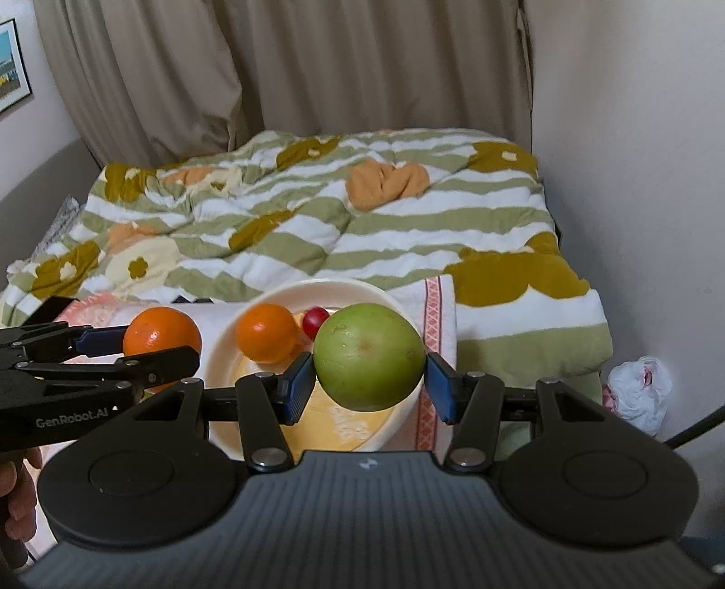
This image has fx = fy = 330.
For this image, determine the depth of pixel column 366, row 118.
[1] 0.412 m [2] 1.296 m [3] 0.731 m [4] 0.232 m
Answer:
[2]
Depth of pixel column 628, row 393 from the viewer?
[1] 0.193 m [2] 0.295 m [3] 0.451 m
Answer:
[3]
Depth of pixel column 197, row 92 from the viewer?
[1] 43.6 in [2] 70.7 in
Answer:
[1]
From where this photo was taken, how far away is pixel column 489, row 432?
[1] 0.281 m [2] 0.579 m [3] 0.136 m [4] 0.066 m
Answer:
[4]
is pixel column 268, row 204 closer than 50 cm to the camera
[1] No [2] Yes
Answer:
[1]
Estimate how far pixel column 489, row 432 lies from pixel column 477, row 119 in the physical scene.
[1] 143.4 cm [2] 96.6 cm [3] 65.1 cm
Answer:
[1]
